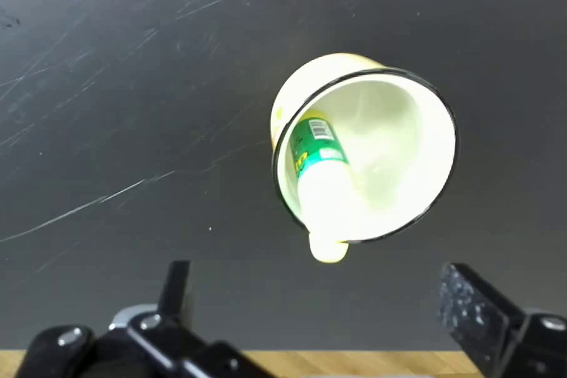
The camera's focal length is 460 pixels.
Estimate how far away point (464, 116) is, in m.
0.314
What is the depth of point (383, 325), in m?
0.406
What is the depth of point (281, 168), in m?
0.239
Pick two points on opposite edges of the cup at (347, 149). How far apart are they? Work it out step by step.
Real span ≈ 9.0 cm
Endpoints: (275, 185), (444, 102)
Span in pixels = √((444 - 275)² + (185 - 102)²) = 188 px
